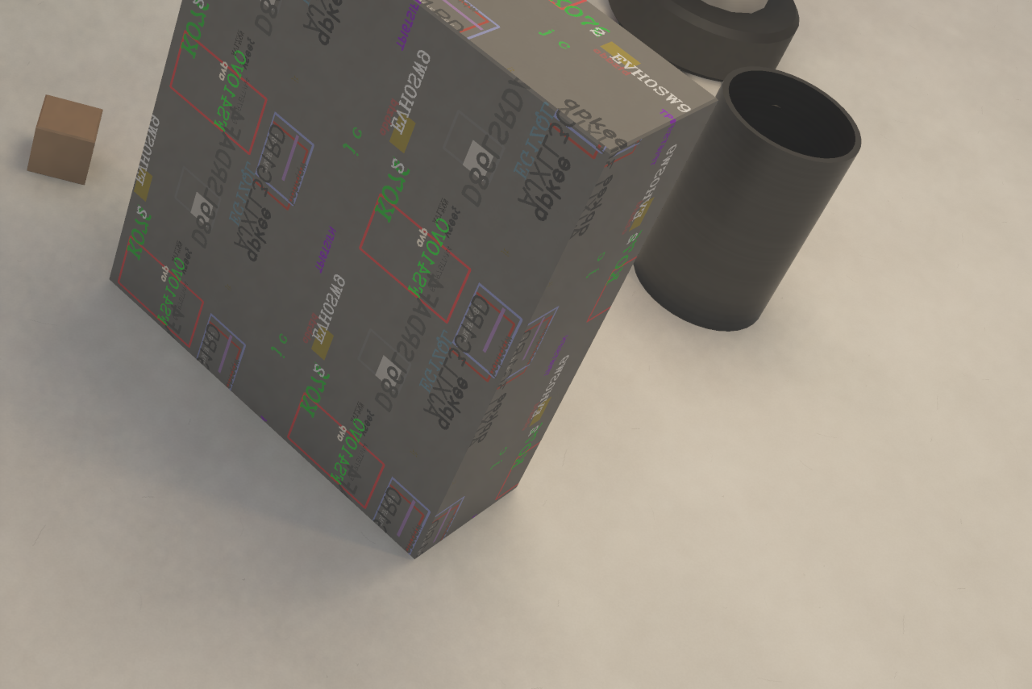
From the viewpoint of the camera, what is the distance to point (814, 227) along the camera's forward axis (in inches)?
35.72

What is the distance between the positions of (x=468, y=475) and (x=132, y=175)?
22.7 cm

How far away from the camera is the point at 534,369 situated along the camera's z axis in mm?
601

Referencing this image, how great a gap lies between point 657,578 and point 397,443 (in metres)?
0.13

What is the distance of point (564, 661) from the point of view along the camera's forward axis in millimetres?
632

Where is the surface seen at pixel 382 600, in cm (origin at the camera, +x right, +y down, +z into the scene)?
(-4.8, 9.3, 62.2)

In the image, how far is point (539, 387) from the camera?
621 millimetres

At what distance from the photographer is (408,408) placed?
61.3 cm

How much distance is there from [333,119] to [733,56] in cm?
43.7

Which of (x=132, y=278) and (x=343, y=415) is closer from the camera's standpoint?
(x=343, y=415)

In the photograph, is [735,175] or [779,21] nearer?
[735,175]

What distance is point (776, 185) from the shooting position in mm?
754

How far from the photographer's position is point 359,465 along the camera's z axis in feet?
2.10

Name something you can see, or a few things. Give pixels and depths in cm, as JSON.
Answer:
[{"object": "box", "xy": [401, 226], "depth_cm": 58.2}, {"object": "mug", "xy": [746, 198], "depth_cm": 76.2}]

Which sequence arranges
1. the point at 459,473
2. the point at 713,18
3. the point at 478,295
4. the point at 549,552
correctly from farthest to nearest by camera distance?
the point at 713,18
the point at 549,552
the point at 459,473
the point at 478,295

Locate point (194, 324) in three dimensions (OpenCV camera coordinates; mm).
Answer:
(-126, -8, 669)

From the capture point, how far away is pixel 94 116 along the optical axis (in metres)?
0.72

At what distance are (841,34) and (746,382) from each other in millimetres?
376
